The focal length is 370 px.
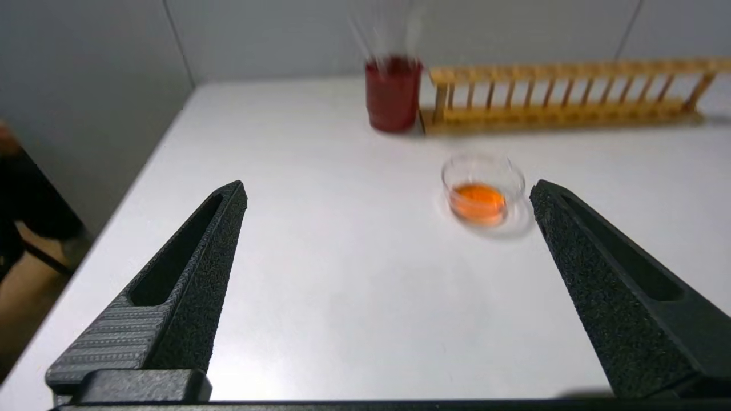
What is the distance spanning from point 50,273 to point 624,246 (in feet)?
5.72

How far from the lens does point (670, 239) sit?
1.225 ft

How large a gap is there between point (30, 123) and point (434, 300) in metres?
0.94

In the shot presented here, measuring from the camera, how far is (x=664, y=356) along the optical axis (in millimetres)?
67

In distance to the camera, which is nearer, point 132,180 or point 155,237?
point 155,237

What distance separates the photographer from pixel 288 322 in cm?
32.2

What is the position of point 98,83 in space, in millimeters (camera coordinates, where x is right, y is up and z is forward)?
(-524, 237, 726)

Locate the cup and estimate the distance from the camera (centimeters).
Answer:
(392, 92), 49.5 centimeters

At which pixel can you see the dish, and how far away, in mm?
[483, 189], 436 mm

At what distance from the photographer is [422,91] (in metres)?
0.63

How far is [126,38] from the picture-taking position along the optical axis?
664 mm

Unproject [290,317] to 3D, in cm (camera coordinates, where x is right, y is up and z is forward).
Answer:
(-6.3, -10.1, 32.6)

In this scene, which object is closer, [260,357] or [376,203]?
[260,357]

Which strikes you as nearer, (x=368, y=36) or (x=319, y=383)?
(x=319, y=383)

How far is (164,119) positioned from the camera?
2.562 feet

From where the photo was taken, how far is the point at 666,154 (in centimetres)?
47.7

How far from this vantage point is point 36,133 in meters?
0.81

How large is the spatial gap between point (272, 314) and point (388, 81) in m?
0.33

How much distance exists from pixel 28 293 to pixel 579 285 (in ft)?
5.63
